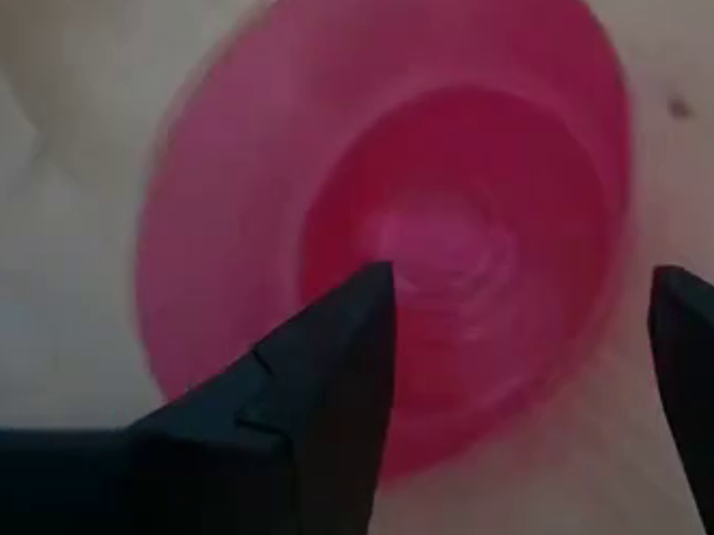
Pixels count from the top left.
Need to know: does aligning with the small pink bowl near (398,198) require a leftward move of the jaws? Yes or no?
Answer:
Yes.
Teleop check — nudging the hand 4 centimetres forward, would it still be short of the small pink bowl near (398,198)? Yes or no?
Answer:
Yes.
